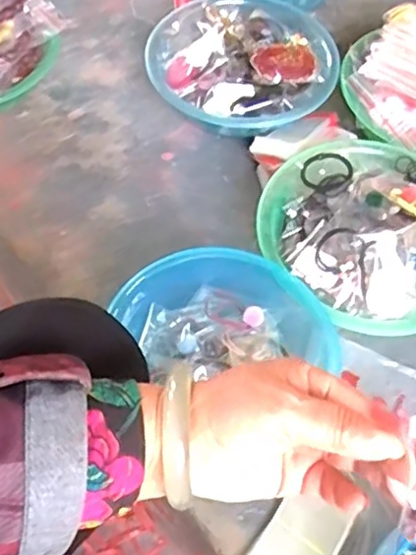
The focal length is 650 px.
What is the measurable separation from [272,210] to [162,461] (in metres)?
0.440

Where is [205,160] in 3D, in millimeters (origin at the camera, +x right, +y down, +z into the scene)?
(-5, -146, 811)

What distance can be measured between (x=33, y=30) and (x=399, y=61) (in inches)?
17.11

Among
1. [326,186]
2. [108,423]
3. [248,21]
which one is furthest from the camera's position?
[248,21]

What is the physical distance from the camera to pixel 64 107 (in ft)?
2.763

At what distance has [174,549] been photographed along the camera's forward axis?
0.754 metres

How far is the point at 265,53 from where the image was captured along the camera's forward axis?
2.553ft

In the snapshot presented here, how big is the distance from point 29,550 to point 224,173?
565mm

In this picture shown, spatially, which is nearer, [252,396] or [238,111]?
[252,396]

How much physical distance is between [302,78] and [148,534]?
0.580 metres

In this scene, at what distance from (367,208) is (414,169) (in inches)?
2.91

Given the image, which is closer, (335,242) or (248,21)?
(335,242)

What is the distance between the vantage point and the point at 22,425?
30.6cm

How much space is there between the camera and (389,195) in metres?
0.713

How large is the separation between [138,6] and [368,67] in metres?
0.375

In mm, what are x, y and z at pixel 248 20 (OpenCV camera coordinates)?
(51, -329, 835)

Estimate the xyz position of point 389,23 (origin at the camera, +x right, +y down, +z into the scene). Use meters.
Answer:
(0.216, -0.304, 0.791)

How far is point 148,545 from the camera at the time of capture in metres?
0.755

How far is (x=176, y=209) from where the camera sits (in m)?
0.775

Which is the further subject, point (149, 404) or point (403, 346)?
point (403, 346)

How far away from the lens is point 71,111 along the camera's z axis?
0.839 metres

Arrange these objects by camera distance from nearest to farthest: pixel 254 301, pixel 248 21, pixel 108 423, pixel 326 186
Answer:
pixel 108 423 < pixel 254 301 < pixel 326 186 < pixel 248 21

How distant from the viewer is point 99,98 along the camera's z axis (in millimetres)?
861
